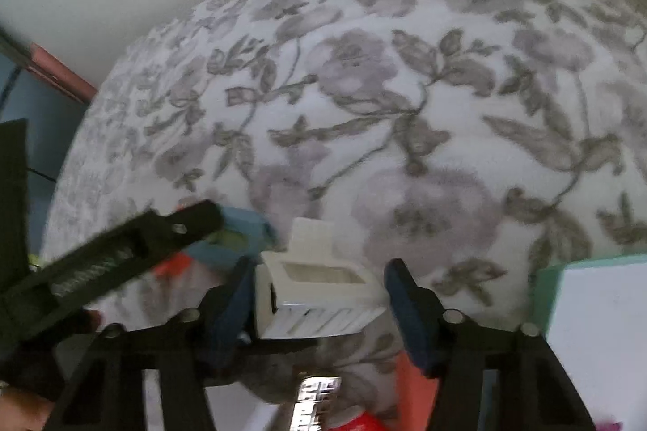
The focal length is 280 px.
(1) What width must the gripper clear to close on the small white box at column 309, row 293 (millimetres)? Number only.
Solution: 50
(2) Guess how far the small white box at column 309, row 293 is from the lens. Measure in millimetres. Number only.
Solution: 95
